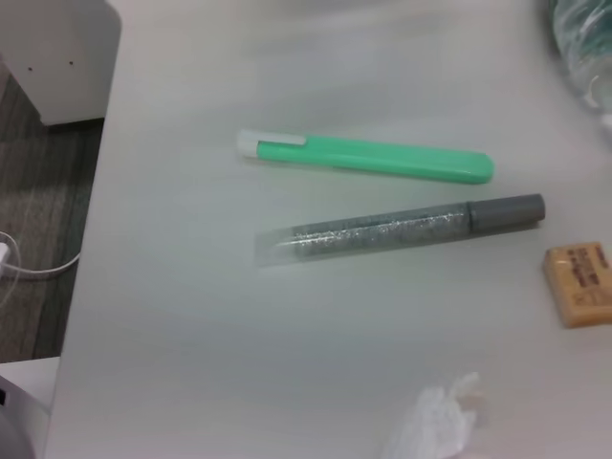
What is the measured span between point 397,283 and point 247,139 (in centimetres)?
11.1

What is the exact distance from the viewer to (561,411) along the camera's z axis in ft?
0.712

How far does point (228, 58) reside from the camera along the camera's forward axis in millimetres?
356

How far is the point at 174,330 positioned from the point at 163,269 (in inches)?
1.31

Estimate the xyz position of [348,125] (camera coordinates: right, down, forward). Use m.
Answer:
(0.019, -0.057, 0.312)

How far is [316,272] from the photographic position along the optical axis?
0.263m

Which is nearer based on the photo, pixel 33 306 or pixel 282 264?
pixel 282 264

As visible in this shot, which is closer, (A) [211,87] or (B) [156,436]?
(B) [156,436]

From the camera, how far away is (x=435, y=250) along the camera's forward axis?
262 mm

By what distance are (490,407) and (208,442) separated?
0.108 m

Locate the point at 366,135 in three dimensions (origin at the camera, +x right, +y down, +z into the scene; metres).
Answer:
(0.029, -0.051, 0.306)

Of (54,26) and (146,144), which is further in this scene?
(54,26)

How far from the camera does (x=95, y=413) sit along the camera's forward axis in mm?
239

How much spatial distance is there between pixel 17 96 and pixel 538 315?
1.704m

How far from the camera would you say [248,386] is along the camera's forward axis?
0.237m

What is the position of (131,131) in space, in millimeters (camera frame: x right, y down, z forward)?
(-102, -56, 330)

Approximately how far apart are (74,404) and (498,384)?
0.563 ft

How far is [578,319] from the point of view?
8.99 inches

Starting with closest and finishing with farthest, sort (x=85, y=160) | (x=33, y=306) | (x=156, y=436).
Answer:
1. (x=156, y=436)
2. (x=33, y=306)
3. (x=85, y=160)

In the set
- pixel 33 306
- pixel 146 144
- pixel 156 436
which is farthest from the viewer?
pixel 33 306

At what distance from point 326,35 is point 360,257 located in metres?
0.162

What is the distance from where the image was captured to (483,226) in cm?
25.7

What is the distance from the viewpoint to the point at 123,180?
309 mm
